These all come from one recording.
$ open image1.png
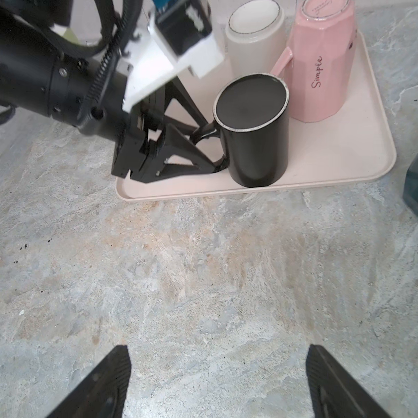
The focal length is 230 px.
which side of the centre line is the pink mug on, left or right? Right.
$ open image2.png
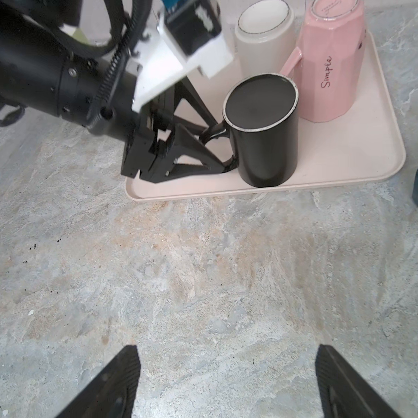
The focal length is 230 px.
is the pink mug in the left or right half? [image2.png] Right.
